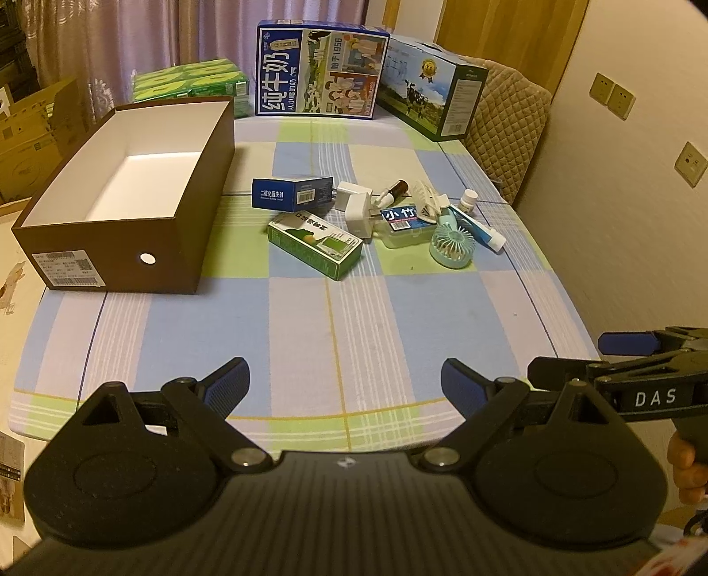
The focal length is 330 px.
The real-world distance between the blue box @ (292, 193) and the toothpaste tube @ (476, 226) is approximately 28.6 centimetres.
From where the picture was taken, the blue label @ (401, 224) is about 45.3 centimetres away.
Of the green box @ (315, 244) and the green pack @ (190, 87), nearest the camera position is the green box.
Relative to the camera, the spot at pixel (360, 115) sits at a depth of 72.0 centimetres.
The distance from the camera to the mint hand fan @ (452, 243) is 44.0 centimetres.
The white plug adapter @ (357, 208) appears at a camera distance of 43.2 centimetres.
